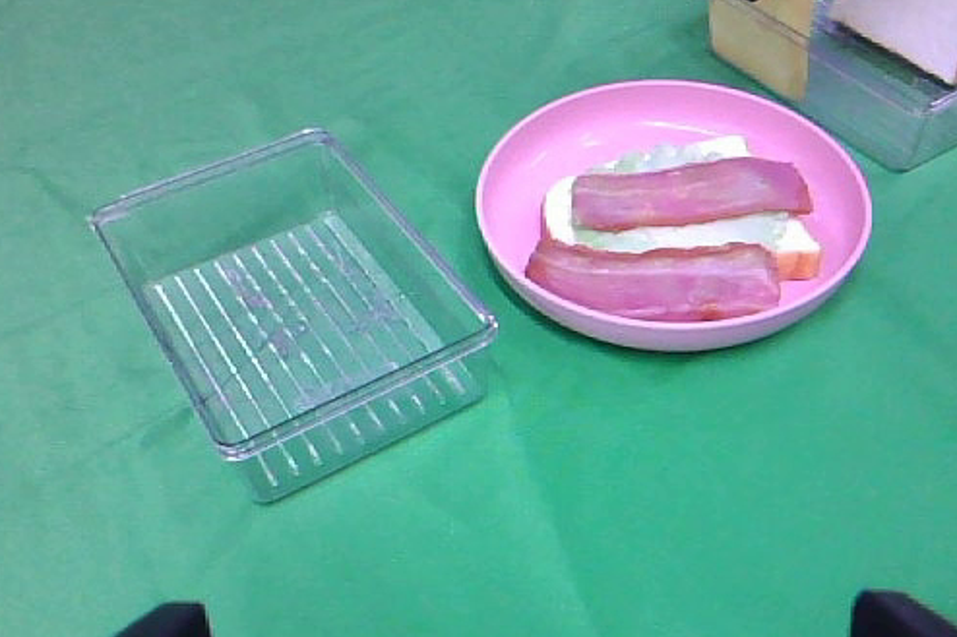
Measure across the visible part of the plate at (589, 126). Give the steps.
Real size ≈ 20.7 cm
Edges: (477, 214), (870, 214)
Size in pixels = 870 - 477 = 393 px
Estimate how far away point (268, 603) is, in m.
0.397
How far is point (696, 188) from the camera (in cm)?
51.2
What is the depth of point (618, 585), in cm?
39.9
